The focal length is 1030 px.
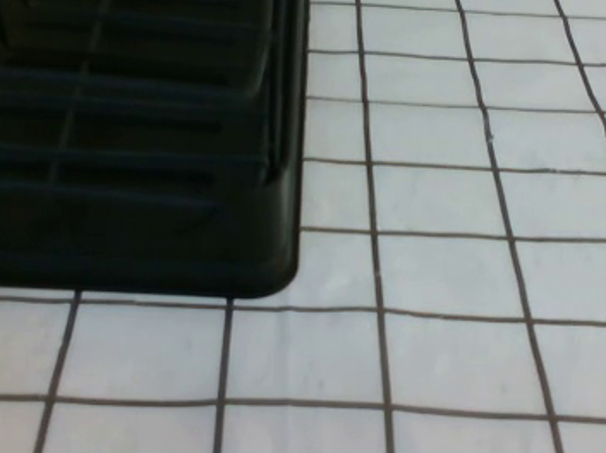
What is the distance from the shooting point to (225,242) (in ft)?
1.155

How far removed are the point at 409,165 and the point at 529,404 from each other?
0.120m

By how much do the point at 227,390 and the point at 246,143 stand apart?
4.12 inches

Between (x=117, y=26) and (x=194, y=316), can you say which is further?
(x=117, y=26)

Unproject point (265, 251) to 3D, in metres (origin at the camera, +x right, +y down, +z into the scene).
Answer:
(-0.013, 0.009, 0.355)

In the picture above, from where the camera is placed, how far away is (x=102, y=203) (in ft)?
1.138

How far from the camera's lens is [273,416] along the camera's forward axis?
1.072 ft

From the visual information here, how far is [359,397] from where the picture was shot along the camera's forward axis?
1.096ft

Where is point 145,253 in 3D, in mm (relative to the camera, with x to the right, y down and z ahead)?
(-54, 9, 353)

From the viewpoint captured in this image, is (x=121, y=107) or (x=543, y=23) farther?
(x=543, y=23)

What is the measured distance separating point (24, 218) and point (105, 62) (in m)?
0.120

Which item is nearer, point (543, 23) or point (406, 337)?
point (406, 337)

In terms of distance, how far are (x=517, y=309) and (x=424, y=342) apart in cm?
3.8

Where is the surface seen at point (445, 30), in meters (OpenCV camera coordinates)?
(0.069, -0.095, 0.499)

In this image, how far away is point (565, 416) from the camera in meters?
0.335

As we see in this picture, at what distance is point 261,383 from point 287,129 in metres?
0.096

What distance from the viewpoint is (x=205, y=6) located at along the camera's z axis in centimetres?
49.1

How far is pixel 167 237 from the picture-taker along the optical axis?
35.2cm

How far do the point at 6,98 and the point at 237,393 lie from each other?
16.1 cm

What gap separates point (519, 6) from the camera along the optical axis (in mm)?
520

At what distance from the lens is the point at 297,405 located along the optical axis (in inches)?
12.99
